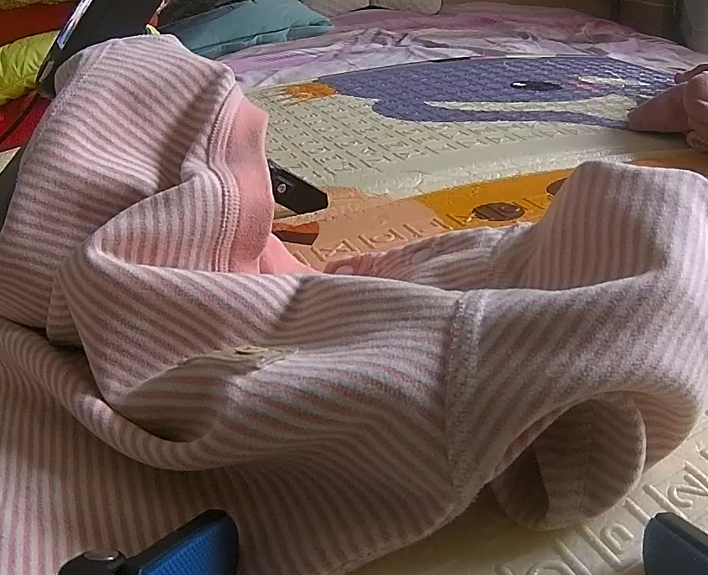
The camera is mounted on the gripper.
Of pixel x=603, y=29 and pixel x=516, y=312, which sits deeper in the scene?
Answer: pixel x=603, y=29
Give me the range from the camera to pixel x=572, y=379.
Answer: around 5.0 inches
Pixel x=633, y=544 vs pixel x=42, y=214: is the first one farther from the camera?
Answer: nope
Depth reading at pixel x=595, y=510?
Answer: around 5.6 inches
Find the distance between pixel x=371, y=515 and the camera.
Answer: around 5.6 inches
Pixel x=371, y=515 to pixel x=603, y=29, how far?
Answer: around 61.3 inches
